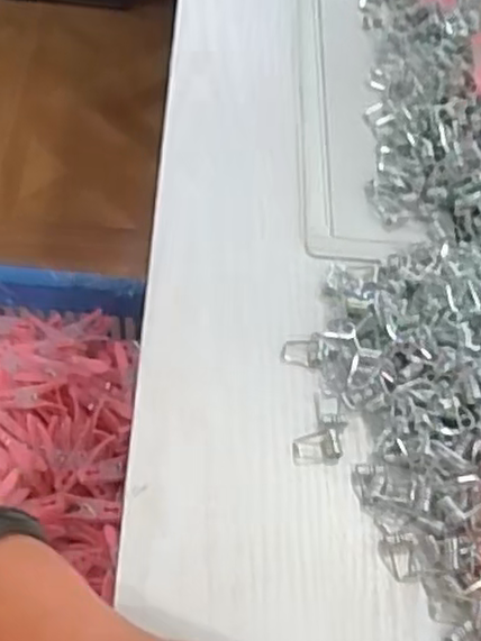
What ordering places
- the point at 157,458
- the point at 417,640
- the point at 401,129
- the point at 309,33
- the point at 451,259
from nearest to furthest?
the point at 417,640 → the point at 157,458 → the point at 451,259 → the point at 401,129 → the point at 309,33

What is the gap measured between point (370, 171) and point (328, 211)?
0.162ft

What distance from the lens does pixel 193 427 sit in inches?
15.32

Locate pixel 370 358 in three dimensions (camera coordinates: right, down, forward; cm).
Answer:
(6.8, 2.2, 41.0)

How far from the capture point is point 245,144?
54.9 centimetres

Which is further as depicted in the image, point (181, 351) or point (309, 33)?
point (309, 33)

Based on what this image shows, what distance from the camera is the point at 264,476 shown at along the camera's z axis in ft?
1.235

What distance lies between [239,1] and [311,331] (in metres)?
0.362

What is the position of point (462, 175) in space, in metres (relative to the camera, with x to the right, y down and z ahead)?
(0.137, -0.086, 0.507)

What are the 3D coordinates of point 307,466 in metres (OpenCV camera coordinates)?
(0.034, 0.075, 0.380)

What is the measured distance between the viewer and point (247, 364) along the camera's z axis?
0.421m

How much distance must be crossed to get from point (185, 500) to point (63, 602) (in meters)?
0.121

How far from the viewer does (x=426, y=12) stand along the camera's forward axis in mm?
647

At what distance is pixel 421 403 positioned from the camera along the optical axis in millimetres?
391

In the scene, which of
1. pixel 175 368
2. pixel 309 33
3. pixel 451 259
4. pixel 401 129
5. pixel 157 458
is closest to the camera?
pixel 157 458

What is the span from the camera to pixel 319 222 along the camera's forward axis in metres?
0.503

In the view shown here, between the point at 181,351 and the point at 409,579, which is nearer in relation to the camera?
the point at 409,579

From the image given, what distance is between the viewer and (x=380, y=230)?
0.500 m

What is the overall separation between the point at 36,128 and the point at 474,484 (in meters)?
1.492

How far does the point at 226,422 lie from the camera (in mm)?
395

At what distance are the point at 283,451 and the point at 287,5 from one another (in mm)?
436

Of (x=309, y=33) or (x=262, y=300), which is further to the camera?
(x=309, y=33)

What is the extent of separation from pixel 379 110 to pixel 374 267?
15.3 centimetres
